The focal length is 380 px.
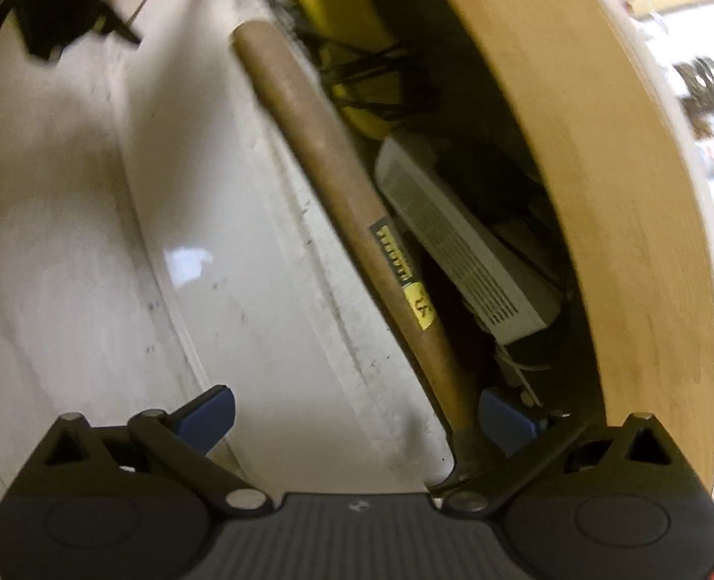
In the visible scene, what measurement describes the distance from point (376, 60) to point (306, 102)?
2.63 inches

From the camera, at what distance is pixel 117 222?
0.944ft

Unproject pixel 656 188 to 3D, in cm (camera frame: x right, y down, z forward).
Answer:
(9.2, -3.2, 8.7)

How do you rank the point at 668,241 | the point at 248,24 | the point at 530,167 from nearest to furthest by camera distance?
the point at 668,241 < the point at 248,24 < the point at 530,167

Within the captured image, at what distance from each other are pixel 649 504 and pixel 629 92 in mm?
111

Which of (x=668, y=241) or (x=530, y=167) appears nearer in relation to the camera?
(x=668, y=241)

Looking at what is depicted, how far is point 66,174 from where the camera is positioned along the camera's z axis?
0.254 metres

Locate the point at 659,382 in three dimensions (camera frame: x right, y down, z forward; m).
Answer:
(0.105, 0.031, 0.097)

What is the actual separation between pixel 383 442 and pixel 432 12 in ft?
1.033

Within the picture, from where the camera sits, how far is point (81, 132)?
26.9cm

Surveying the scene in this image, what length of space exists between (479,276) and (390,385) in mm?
81

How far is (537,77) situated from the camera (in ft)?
0.326

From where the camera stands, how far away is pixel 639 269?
96 mm

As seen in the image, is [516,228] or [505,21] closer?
[505,21]

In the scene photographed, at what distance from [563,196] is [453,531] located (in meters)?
0.102

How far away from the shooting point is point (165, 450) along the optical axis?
0.067 m

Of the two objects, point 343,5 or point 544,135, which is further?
point 343,5

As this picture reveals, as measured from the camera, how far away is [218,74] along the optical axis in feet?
0.580

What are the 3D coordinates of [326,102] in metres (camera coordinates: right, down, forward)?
(-0.020, -0.127, 0.235)

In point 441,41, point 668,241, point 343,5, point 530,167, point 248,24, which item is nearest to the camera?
point 668,241

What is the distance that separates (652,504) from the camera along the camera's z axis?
0.042 metres

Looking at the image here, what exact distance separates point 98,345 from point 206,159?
178 mm

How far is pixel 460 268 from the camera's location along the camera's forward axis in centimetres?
22.2
